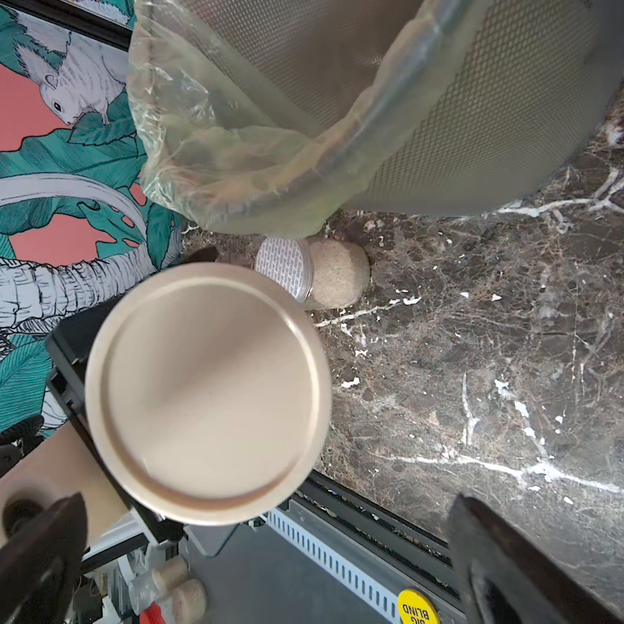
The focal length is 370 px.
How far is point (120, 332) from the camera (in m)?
0.123
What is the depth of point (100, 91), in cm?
74.4
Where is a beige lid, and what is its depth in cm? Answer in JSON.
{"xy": [208, 374], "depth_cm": 12.2}
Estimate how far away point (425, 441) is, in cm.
41.8
